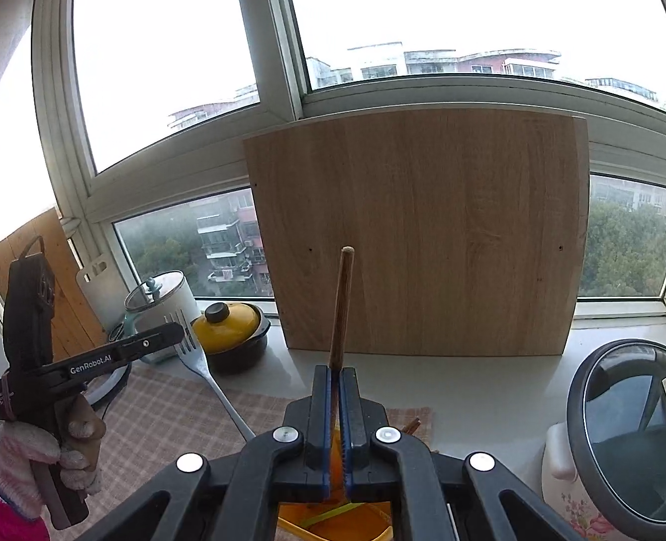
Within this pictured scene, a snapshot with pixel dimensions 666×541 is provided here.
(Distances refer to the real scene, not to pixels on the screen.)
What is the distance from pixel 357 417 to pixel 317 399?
0.02 meters

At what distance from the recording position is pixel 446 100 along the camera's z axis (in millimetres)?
419

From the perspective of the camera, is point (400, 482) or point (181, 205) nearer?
point (400, 482)

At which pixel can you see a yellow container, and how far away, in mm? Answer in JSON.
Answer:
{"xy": [327, 530], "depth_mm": 276}

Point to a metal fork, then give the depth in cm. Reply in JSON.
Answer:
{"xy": [202, 370], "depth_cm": 23.4}

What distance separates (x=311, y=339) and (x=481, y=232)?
0.37 metres

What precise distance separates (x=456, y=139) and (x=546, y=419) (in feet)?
1.45

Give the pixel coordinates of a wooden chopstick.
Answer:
(341,307)

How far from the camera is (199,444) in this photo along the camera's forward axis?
1.369 feet

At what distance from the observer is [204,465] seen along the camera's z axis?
60 millimetres

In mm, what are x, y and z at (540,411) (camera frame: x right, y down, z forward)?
(329, 213, 361)

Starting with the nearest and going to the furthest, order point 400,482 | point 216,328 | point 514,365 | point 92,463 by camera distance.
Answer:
point 400,482 < point 92,463 < point 514,365 < point 216,328

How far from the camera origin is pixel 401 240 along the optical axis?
1.525 ft

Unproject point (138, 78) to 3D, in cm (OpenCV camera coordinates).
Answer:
(-45.9, -47.3, 51.6)

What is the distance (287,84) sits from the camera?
1.437 ft

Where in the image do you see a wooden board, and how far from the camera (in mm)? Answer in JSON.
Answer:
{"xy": [426, 232], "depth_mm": 448}

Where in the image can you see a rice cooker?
(635,446)

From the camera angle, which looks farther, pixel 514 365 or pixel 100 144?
pixel 100 144

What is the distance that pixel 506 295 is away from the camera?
443 millimetres

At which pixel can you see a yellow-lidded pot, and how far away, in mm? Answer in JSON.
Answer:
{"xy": [232, 326], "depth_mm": 553}

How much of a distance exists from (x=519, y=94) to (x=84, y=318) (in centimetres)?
117.5

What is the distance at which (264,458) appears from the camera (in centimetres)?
6.5

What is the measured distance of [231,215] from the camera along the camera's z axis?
679 mm
